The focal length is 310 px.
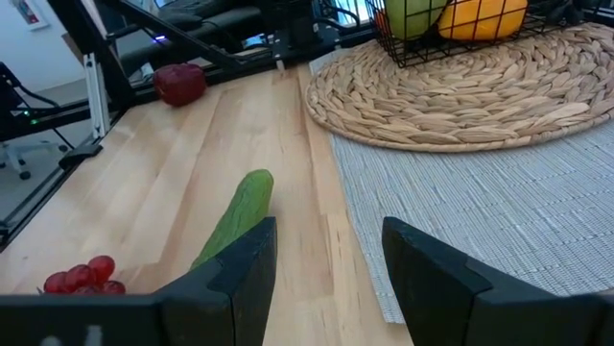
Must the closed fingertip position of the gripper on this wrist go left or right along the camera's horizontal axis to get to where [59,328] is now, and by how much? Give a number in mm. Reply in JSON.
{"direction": "left", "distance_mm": 39}

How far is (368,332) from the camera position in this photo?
172mm

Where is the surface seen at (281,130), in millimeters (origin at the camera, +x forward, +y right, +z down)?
(384, -29, -55)

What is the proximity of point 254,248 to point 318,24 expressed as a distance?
0.614 metres

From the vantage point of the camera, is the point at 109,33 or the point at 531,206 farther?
the point at 109,33

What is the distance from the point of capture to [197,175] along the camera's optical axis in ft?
1.142

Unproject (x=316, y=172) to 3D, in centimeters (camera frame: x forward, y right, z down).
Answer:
(30.0, 1.1, -0.2)

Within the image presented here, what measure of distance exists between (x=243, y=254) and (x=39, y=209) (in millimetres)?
430

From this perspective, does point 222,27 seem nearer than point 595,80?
No

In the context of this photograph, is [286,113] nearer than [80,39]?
Yes

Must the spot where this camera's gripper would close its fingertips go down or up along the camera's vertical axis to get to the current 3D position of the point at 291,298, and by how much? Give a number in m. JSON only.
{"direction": "down", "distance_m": 0.061}

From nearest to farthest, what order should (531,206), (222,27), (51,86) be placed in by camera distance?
1. (531,206)
2. (222,27)
3. (51,86)

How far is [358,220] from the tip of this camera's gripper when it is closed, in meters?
0.134

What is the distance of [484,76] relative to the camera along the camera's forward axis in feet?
1.137

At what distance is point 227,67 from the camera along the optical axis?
570mm

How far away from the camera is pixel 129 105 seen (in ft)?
1.957

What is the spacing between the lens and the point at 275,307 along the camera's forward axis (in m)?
0.198

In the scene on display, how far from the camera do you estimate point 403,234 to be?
0.293ft

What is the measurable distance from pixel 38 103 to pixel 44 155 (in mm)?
2978

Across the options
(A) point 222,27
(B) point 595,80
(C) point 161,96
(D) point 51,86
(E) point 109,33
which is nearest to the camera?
(B) point 595,80

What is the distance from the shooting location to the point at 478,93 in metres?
0.321

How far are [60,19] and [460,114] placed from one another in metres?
0.614

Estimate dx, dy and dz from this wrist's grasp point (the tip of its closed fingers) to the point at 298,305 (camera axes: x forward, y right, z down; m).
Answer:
(0.086, -0.014, 0.063)

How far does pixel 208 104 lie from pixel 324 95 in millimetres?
214

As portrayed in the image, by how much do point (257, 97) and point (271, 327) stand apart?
36.8 centimetres

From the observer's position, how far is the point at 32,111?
0.629m

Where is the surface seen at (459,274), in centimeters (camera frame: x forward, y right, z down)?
(6.5, 3.3, 2.1)
